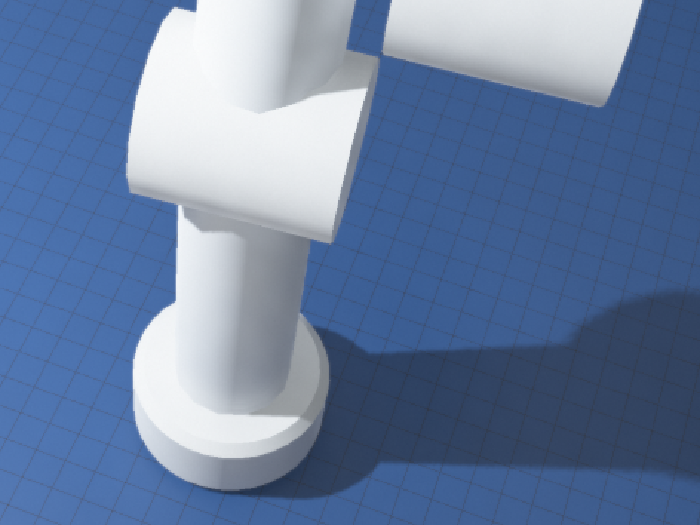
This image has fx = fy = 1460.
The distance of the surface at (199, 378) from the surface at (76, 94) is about 0.193 m.
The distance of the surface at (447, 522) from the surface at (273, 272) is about 0.151 m.
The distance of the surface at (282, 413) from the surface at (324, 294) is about 0.086 m.
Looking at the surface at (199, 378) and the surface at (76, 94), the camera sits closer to the surface at (199, 378).
